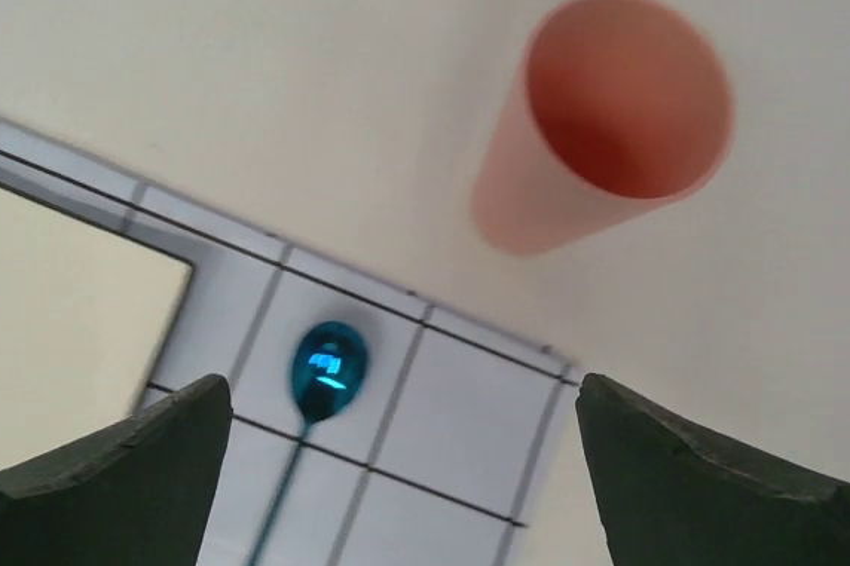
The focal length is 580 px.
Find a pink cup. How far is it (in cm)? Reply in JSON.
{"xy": [615, 122], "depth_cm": 27.1}
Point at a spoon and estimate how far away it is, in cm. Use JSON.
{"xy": [332, 357], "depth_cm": 28.5}
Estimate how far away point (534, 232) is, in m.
0.276
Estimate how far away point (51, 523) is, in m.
0.074
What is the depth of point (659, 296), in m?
0.346
